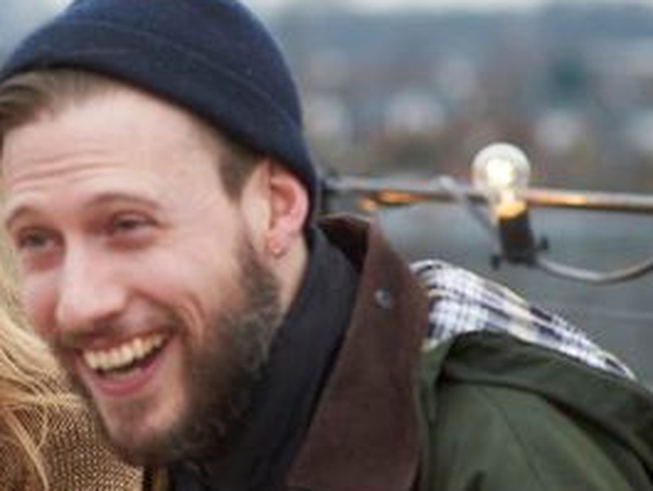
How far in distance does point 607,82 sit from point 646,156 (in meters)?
8.59

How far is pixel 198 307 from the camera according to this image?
3.08 meters

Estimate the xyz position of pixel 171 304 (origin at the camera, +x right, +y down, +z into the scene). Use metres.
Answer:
(-0.18, 0.07, 3.06)

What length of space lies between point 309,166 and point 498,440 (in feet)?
1.50

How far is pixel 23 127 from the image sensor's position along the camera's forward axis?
10.2 feet

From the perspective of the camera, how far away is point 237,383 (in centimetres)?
311

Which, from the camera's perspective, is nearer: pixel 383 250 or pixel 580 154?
pixel 383 250

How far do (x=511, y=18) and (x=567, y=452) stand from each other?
1480 inches

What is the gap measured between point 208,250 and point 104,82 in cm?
23

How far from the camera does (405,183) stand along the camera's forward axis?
596cm

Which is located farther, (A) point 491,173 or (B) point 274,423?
(A) point 491,173

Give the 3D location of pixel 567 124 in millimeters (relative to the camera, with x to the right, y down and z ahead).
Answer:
(3314, -1656, 36930)

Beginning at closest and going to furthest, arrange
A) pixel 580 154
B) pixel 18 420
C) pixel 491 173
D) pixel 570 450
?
1. pixel 570 450
2. pixel 18 420
3. pixel 491 173
4. pixel 580 154

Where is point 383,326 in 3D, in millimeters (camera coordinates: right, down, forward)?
(68, 97, 3182)

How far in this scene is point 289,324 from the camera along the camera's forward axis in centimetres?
319

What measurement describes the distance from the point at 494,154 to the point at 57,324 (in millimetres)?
2463

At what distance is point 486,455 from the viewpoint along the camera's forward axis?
295 cm

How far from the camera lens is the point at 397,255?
3.27 metres

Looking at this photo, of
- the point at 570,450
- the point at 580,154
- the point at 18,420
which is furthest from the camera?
the point at 580,154

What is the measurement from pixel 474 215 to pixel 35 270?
263cm

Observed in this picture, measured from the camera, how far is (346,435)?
3022 millimetres

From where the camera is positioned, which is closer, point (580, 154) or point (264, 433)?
point (264, 433)

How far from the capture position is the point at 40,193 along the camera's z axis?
10.0ft
